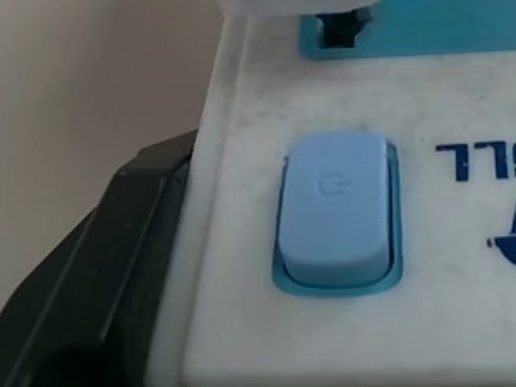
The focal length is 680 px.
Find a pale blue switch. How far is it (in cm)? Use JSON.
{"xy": [335, 237], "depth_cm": 6.3}
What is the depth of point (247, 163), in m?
0.07
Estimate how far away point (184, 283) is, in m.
0.07
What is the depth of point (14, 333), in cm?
6.0
